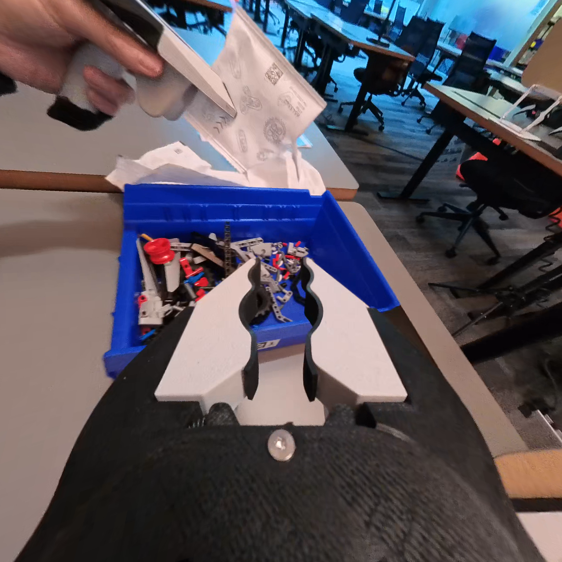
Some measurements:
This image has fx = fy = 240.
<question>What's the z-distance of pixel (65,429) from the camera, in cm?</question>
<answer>21.8 centimeters</answer>
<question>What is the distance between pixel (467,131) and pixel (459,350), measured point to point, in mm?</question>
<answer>1633 millimeters</answer>
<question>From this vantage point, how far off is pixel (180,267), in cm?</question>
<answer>31.1 centimeters</answer>
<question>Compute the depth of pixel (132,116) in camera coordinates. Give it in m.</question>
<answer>0.529 meters</answer>
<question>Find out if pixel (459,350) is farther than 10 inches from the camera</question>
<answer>yep</answer>
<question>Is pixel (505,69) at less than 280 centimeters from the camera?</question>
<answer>nope</answer>
